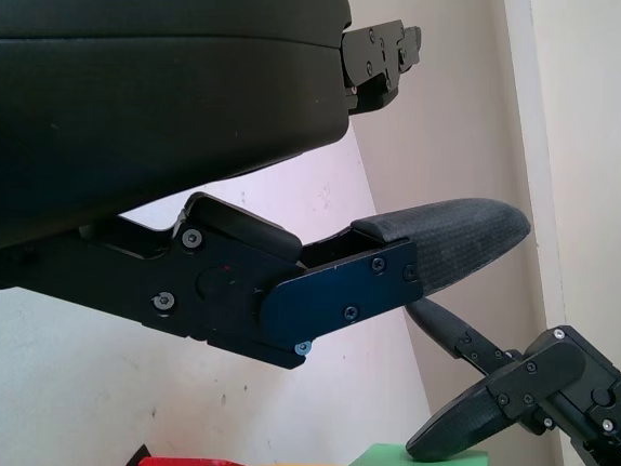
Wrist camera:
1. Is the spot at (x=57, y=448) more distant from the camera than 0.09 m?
Yes
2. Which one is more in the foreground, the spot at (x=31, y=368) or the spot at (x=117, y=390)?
The spot at (x=31, y=368)
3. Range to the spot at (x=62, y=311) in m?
0.180 m
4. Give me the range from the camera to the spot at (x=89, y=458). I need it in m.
0.177 m
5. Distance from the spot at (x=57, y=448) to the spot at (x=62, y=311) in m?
0.053 m
